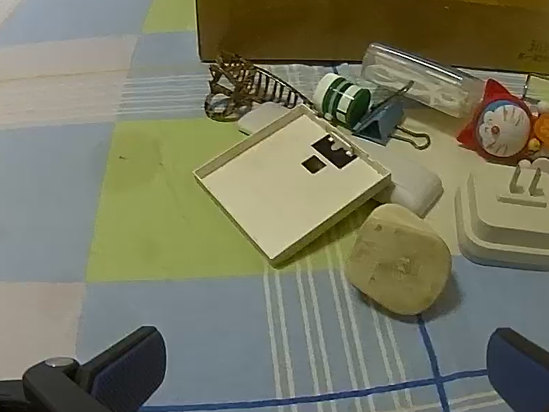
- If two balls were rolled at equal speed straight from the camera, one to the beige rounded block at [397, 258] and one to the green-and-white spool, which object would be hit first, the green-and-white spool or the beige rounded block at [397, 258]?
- the beige rounded block
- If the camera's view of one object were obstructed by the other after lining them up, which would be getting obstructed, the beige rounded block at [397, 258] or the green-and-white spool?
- the green-and-white spool
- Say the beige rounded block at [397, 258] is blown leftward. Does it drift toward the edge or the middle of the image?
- the middle
